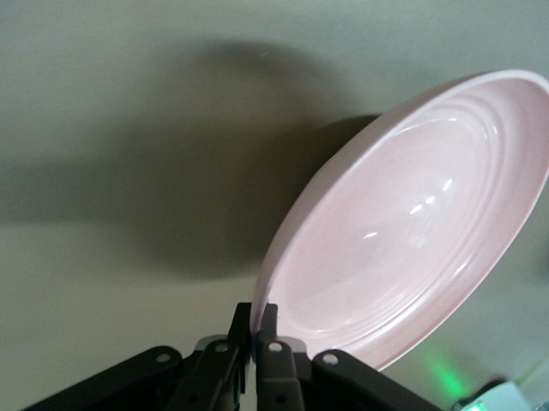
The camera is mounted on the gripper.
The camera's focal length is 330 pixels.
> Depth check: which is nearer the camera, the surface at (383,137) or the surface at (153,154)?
surface at (383,137)
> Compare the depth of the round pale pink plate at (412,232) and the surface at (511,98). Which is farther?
round pale pink plate at (412,232)
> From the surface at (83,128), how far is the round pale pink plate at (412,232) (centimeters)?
22.3
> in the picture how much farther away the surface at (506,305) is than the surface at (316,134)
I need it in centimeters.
28.1
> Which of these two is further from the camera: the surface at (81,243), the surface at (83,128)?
surface at (81,243)
